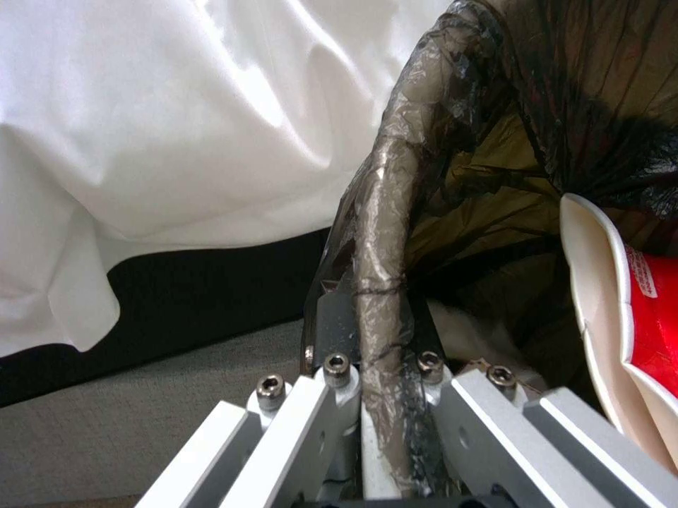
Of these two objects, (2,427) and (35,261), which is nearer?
(35,261)

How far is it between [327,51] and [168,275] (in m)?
0.21

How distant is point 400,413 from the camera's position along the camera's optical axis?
0.299 feet

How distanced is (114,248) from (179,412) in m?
0.26

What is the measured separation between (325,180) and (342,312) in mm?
149

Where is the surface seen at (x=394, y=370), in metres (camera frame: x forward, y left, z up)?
(0.097, -0.016, -0.025)

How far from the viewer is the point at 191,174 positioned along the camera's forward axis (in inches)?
8.45

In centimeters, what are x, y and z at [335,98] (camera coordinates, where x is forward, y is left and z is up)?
(24.6, 0.3, 8.3)

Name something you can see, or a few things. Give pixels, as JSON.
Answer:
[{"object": "crushed red-and-white carton", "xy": [636, 318]}]

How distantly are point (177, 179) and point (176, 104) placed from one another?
0.113ft

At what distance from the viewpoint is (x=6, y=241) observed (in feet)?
0.60

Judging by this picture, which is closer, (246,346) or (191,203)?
(191,203)

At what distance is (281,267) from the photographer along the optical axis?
341mm

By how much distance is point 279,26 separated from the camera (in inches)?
8.89

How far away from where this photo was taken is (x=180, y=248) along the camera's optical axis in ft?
0.85

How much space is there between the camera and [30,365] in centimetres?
36.8

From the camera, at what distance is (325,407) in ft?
0.28

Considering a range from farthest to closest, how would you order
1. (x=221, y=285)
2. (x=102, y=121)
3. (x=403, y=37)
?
(x=221, y=285) → (x=403, y=37) → (x=102, y=121)
